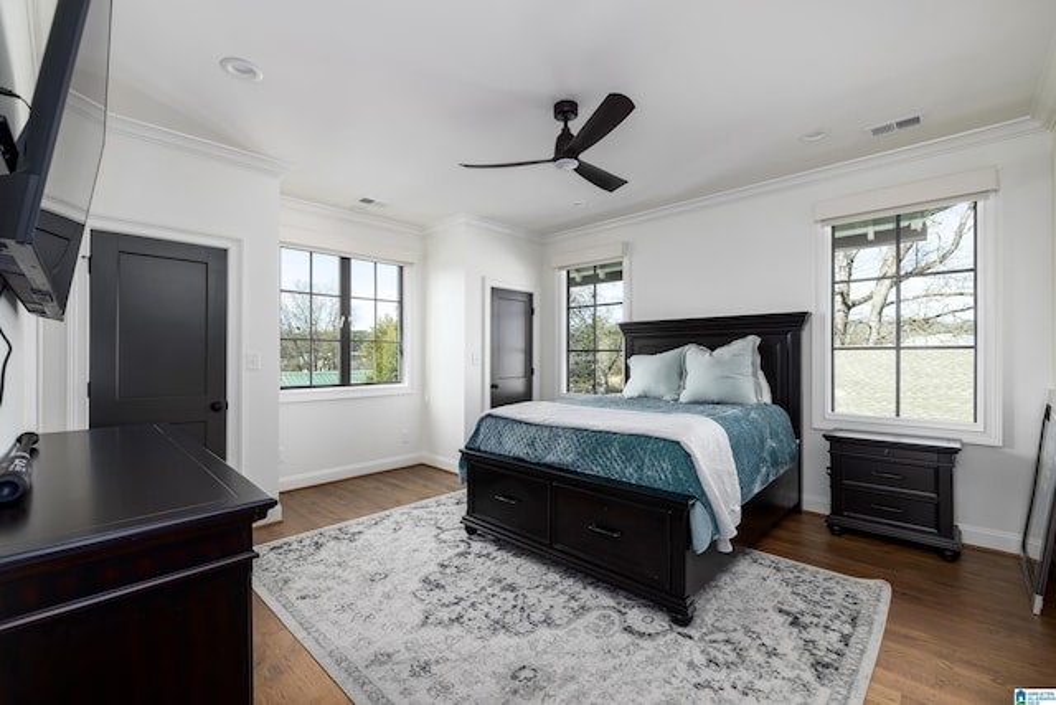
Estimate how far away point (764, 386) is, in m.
3.705
